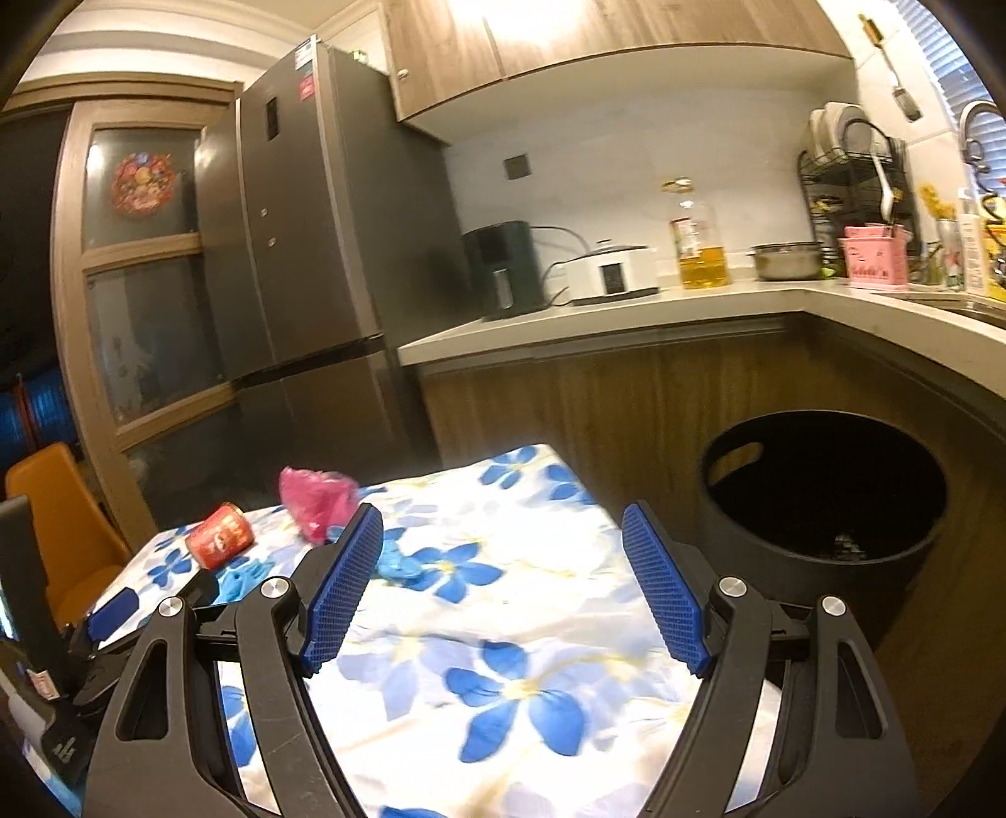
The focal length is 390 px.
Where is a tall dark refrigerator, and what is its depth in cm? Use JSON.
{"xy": [330, 228], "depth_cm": 79.7}
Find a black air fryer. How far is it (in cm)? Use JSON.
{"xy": [504, 268], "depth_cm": 112.8}
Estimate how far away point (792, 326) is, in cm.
65.2
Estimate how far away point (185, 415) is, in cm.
100.7
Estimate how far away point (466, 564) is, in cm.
34.2
